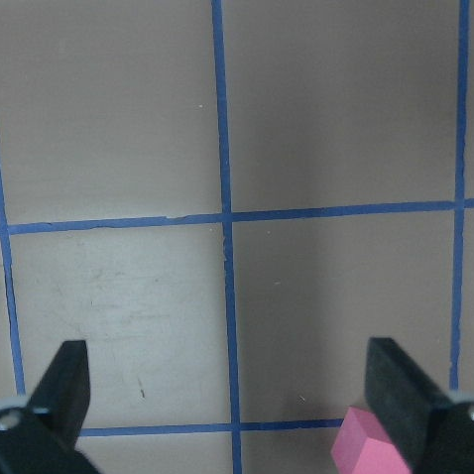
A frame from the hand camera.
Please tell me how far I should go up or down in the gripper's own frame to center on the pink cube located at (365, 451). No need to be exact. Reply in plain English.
A correction of 226mm down.

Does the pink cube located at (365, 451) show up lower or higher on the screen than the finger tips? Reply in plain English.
The pink cube located at (365, 451) is lower in the frame.

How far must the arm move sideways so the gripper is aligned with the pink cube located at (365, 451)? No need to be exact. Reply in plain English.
Estimate: 150mm to the right.

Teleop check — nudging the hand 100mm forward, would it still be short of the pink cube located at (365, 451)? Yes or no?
yes

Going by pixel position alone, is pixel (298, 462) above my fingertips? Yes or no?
No.

